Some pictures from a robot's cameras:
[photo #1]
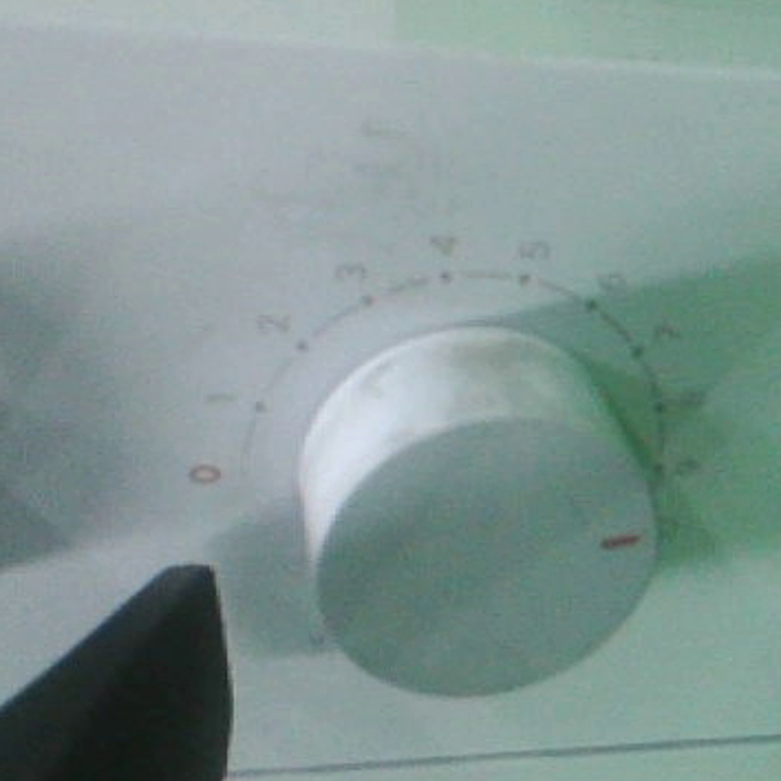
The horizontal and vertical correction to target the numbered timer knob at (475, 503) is 0 cm left and 2 cm up.
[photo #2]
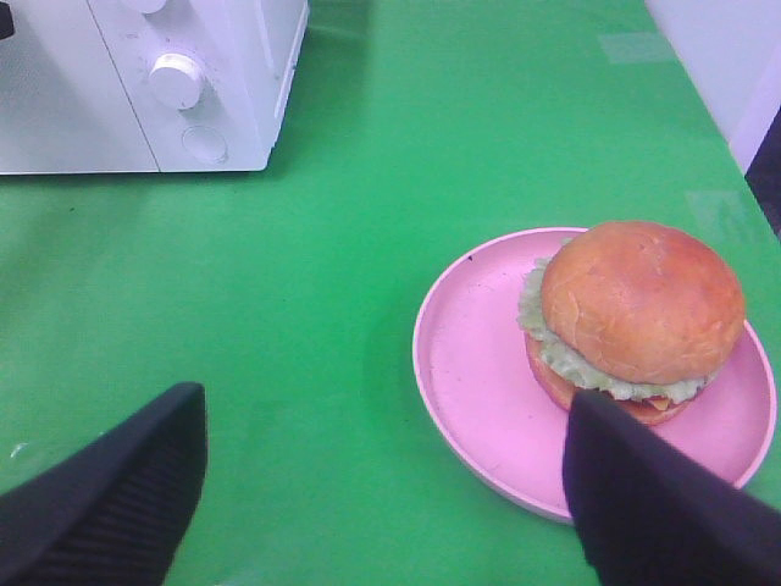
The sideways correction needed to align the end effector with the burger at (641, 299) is 12 cm right.
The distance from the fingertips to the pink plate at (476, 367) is 27 cm.
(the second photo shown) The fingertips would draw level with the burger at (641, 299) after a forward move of 17 cm.
